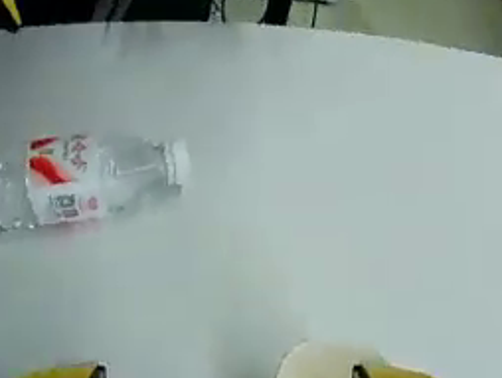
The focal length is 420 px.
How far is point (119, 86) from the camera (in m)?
0.384
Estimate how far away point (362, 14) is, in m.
2.031
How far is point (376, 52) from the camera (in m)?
0.472
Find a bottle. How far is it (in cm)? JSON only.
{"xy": [72, 179], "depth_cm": 25.9}
